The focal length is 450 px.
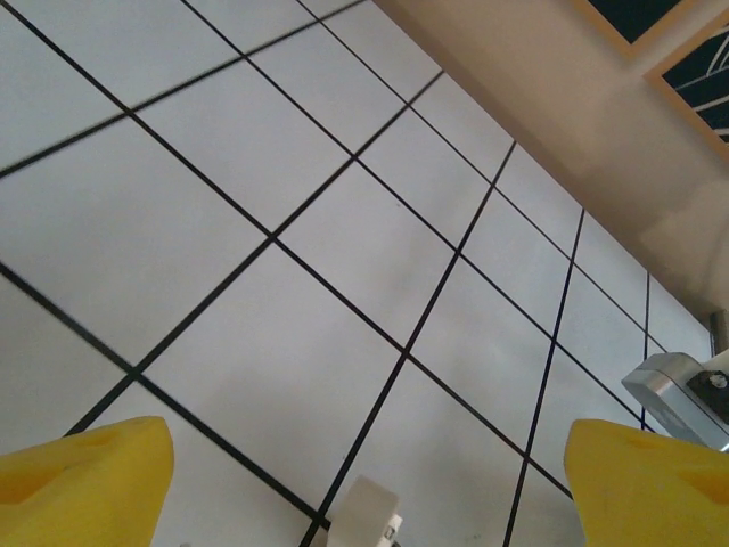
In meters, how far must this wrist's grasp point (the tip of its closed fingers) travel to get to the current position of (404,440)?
0.153

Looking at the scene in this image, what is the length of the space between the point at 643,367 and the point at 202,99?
28.0cm

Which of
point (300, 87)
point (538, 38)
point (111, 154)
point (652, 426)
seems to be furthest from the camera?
point (538, 38)

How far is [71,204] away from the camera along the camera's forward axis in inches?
7.93

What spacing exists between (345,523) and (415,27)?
0.486 metres

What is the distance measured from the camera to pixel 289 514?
19.1 cm

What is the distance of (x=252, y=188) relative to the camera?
0.845 feet

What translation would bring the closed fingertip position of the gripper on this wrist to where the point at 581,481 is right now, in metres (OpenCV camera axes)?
(0.042, 0.007, -0.005)

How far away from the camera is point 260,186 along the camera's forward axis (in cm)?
26.1

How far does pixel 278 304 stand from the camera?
233mm

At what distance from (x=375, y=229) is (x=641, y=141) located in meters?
0.345

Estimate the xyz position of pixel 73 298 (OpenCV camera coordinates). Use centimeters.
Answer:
(-12.0, 0.9, 18.5)

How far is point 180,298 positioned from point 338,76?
225 mm

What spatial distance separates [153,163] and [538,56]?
0.397m

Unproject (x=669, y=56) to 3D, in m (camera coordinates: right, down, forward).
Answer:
(0.283, -0.202, 0.411)

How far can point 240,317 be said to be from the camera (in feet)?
0.720

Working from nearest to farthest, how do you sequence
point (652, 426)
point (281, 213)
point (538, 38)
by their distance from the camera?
point (281, 213), point (652, 426), point (538, 38)

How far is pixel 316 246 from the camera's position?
26.3 cm

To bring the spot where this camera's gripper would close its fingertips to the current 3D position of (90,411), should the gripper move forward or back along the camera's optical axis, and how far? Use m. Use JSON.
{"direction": "forward", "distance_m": 0.077}

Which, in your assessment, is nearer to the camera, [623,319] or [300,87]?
[300,87]

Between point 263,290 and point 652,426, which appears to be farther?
point 652,426

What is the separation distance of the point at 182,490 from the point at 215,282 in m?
0.093

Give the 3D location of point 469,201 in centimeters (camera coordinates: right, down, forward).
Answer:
(8.7, -6.0, 36.3)

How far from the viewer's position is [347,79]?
353 mm

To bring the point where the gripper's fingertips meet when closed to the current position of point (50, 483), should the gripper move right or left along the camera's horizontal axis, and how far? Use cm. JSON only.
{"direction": "left", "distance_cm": 4.7}

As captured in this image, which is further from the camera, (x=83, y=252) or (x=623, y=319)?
(x=623, y=319)

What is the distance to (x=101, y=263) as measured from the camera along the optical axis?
19.7 cm
